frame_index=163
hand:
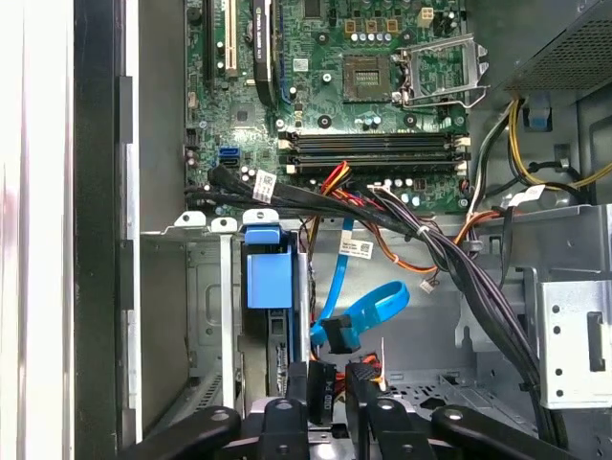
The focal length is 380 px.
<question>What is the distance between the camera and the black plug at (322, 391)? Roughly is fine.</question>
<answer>Approx. 16 cm.</answer>
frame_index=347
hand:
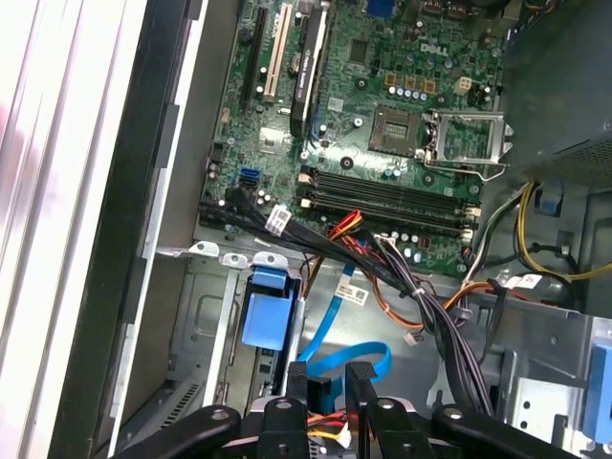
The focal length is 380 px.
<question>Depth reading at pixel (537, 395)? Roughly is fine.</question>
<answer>Approx. 19 cm.</answer>
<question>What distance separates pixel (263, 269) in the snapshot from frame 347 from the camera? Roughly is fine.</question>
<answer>Approx. 20 cm.</answer>
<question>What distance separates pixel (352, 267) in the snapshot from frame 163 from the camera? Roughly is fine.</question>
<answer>Approx. 34 cm.</answer>
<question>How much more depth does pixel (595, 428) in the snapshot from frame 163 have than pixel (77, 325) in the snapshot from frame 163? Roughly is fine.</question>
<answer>Approx. 3 cm.</answer>
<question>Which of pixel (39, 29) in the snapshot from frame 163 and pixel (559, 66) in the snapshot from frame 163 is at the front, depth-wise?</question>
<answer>Pixel (559, 66) in the snapshot from frame 163.</answer>
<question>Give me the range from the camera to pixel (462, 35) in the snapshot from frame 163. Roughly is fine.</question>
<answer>Approx. 31 cm.</answer>
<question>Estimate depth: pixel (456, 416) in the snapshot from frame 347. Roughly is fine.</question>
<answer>Approx. 11 cm.</answer>
